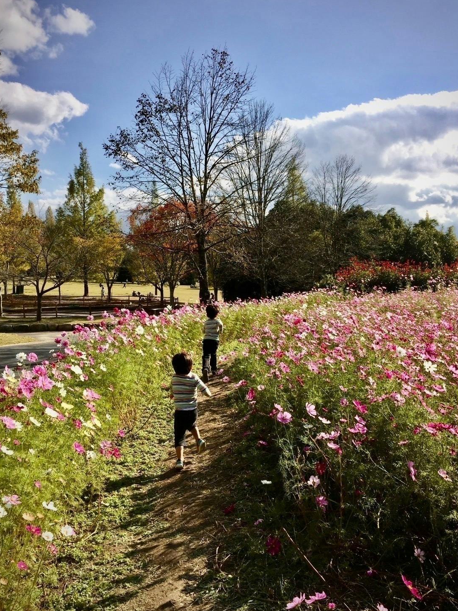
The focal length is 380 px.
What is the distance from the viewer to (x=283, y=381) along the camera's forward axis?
13.1 ft

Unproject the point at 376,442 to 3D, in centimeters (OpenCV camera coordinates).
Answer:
(106, 98, 277)

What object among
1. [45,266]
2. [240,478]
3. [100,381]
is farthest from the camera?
[45,266]

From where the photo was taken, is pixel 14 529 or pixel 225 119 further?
pixel 225 119

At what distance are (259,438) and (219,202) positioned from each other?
10.0 meters

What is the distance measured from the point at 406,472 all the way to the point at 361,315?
13.6ft

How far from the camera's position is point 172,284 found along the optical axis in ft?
84.8

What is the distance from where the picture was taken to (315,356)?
4.36 meters

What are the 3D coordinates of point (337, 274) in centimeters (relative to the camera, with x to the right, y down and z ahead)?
(461, -132, 1636)

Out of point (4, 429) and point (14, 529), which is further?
point (4, 429)

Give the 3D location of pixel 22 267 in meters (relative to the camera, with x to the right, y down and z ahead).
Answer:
(-18.19, -3.36, 33.75)

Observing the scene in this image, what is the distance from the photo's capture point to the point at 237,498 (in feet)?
10.7

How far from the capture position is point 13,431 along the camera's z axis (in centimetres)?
278

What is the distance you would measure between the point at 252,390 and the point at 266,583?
1.60m

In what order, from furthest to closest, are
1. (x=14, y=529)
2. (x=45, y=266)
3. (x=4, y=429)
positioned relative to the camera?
(x=45, y=266) → (x=4, y=429) → (x=14, y=529)

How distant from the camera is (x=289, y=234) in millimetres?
17159

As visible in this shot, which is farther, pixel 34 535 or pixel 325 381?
pixel 325 381

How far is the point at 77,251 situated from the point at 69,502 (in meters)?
24.3

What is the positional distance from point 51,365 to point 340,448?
10.3ft

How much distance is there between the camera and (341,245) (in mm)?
25659

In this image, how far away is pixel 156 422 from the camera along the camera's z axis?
17.5 feet

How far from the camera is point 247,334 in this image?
8.12 meters

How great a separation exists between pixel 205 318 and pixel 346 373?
5.75 metres
